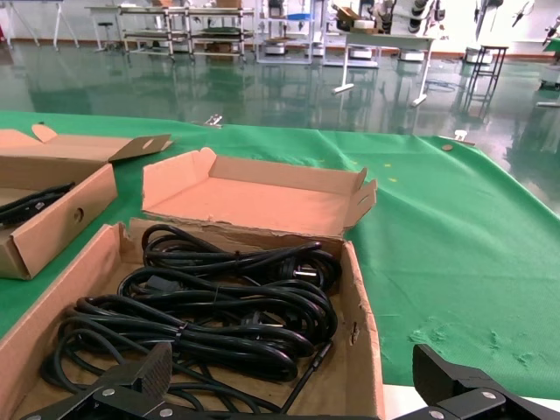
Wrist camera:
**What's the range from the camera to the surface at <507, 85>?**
Approximately 3.70 metres.

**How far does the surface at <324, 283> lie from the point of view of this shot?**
Approximately 0.33 metres.

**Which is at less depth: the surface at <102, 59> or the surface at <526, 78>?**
The surface at <526, 78>.

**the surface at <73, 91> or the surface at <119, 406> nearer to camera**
The surface at <119, 406>.

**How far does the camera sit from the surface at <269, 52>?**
Approximately 4.48 metres.

